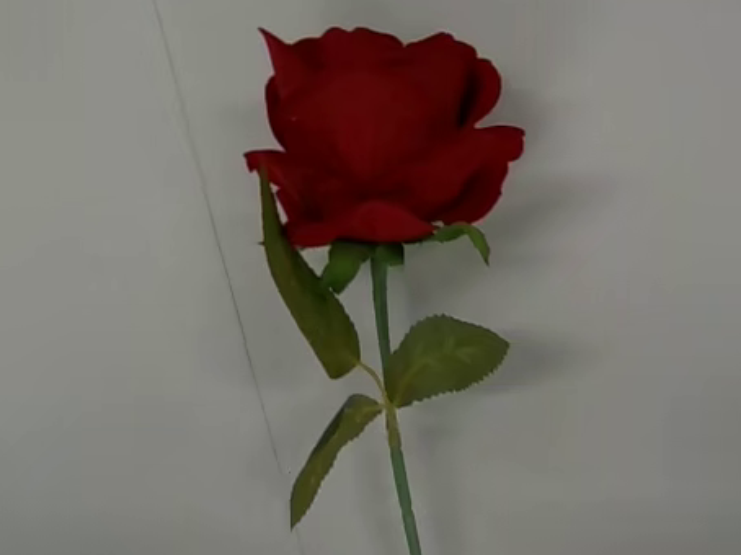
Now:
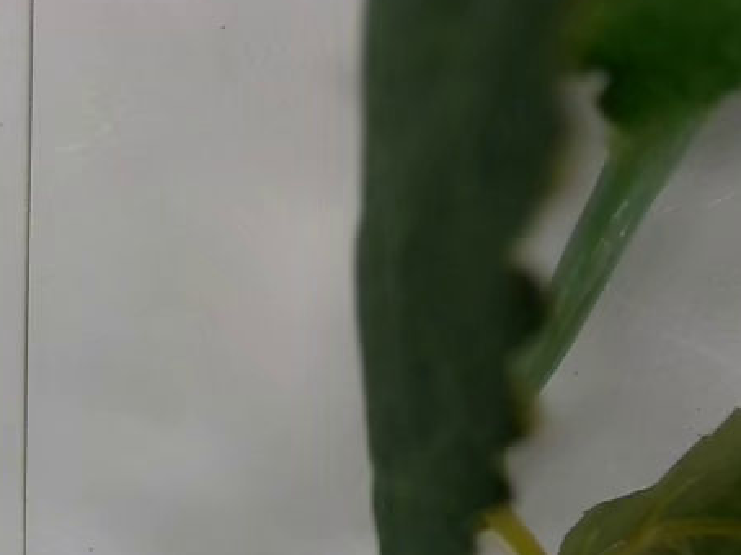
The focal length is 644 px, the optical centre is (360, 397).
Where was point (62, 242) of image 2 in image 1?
[254, 343]
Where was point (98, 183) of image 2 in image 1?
[259, 322]
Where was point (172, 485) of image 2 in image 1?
[313, 409]
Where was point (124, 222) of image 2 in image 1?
[270, 330]
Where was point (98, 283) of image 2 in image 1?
[269, 351]
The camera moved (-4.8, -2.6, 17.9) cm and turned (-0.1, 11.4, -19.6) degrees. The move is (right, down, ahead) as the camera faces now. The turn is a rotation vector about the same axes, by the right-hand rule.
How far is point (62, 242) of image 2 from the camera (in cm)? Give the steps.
Match in image 1: (254, 343)
Lens distortion: small
With the camera's turn undone = (254, 343) rotated by (0.1, -11.4, 19.6) degrees = (145, 282)
Disparity in x = 145 - 62 = 83 px
Pixels from centre = 145 - 360 = -215 px
Depth = (focal length · move right - pixels from centre · move ahead) / disparity = (644 · (-4.8) - (-215) · 17.9) / 83 = (-3091.2 - (-3848.5)) / 83 = 757.3 / 83 = 9.1 cm
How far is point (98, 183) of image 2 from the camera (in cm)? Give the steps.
Match in image 1: (259, 322)
Lens distortion: small
With the camera's turn undone = (259, 322) rotated by (0.1, -11.4, 19.6) degrees = (158, 264)
Disparity in y = 264 - 183 = 81 px
Pixels from centre = 264 - 397 = -133 px
Depth = (focal length · move down - pixels from centre · move ahead) / disparity = (644 · (-2.6) - (-133) · 17.9) / 81 = (-1674.4 - (-2380.7)) / 81 = 706.3 / 81 = 8.7 cm
